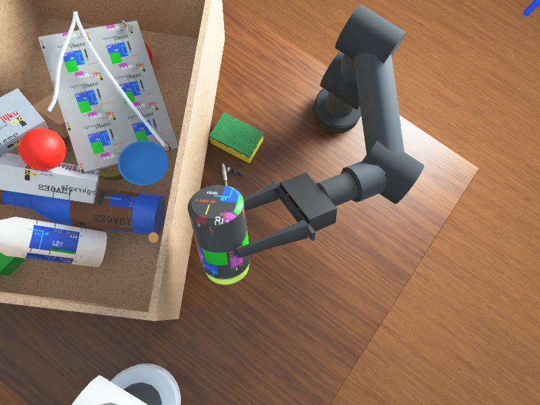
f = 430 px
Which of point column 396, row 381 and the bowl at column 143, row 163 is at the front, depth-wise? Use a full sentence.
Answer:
Of point column 396, row 381 and the bowl at column 143, row 163, nearest the camera position is the bowl at column 143, row 163.
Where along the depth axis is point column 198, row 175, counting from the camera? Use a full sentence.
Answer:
In this image, the depth of point column 198, row 175 is roughly 81.2 cm.
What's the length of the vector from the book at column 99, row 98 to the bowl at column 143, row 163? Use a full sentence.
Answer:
From the book at column 99, row 98 to the bowl at column 143, row 163 it is 13.4 cm.
